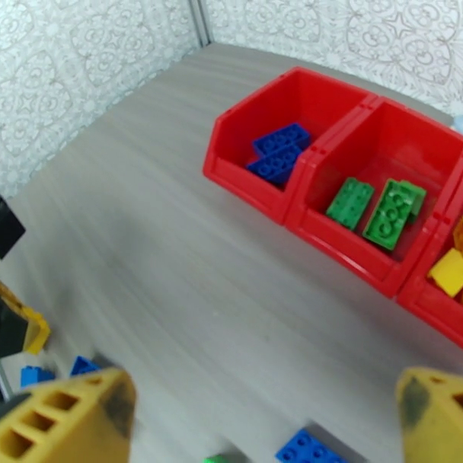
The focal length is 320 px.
**Question:** If I rotate the picture 90 degrees clockwise, is the gripper above or below the green lego at (351,201)?
1. below
2. above
**Answer:** 2

**Question:** After a horizontal flip (left swapped with right), which half of the image would the blue lego at (302,449) be in, right or left?
1. left
2. right
**Answer:** 1

**Question:** Zoomed in at the bottom of this image and scrolling up, which of the blue brick at (292,134) or the blue lego at (302,449) comes into view first?
1. the blue brick
2. the blue lego
**Answer:** 2

**Question:** Is the left half of the image free of the blue lego at (302,449)?
1. yes
2. no
**Answer:** 1

